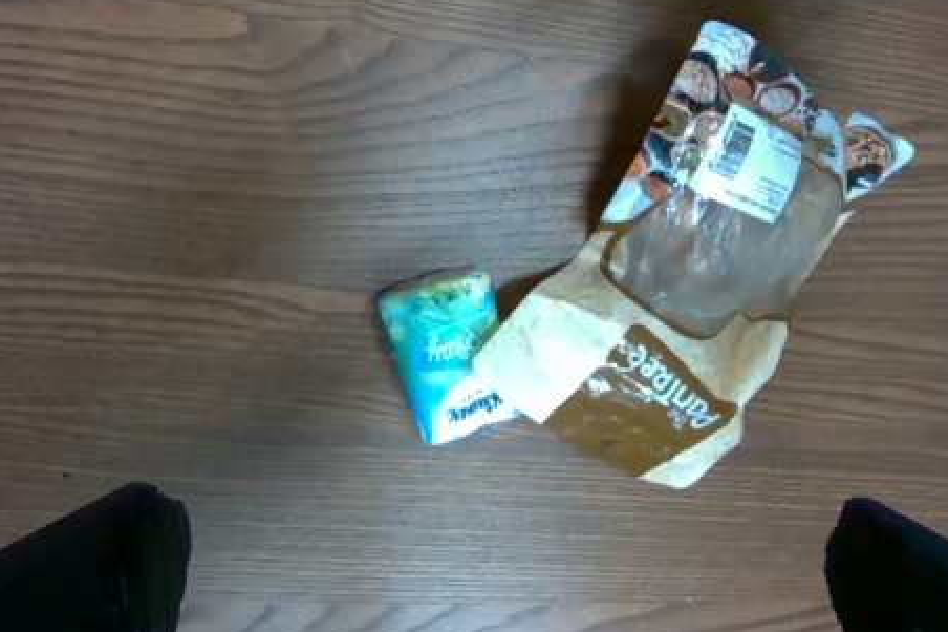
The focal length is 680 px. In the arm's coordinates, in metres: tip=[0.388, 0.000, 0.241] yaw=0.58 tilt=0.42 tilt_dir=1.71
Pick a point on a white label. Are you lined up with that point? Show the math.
White label: at (743, 177)
Spot straight below the gripper: (410, 325)
Gap right in the image ≈ 0.142 m
Gap up in the image ≈ 0.067 m
Image right, in the arm's axes = (cos(yaw), sin(yaw)) = (cos(0.58), sin(0.58)) = (0.836, 0.548)
Image up, in the arm's axes = (-sin(yaw), cos(yaw)) = (-0.548, 0.836)
Move = gap right · image right + gap up · image up = 0.142 · (0.836, 0.548) + 0.067 · (-0.548, 0.836) = (0.082, 0.134) m
Target = tip + move = (0.388, 0.000) + (0.082, 0.134) = (0.470, 0.134) m
Length of the move = √(0.082² + 0.134²) = 0.157 m
Lined up (within 0.02 m)? 0.157 ≥ 0.02, so no
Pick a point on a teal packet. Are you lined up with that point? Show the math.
Teal packet: at (441, 316)
Spot straight below the gripper: (410, 325)
Gap right in the image ≈ 0.014 m
Gap up in the image ≈ 0.004 m
Image right, in the arm's axes = (cos(yaw), sin(yaw)) = (cos(0.58), sin(0.58)) = (0.836, 0.548)
Image up, in the arm's axes = (-sin(yaw), cos(yaw)) = (-0.548, 0.836)
Move = gap right · image right + gap up · image up = 0.014 · (0.836, 0.548) + 0.004 · (-0.548, 0.836) = (0.010, 0.011) m
Target = tip + move = (0.388, 0.000) + (0.010, 0.011) = (0.398, 0.011) m
Length of the move = √(0.010² + 0.011²) = 0.015 m
Lined up (within 0.02 m)? 0.015 < 0.02, so yes
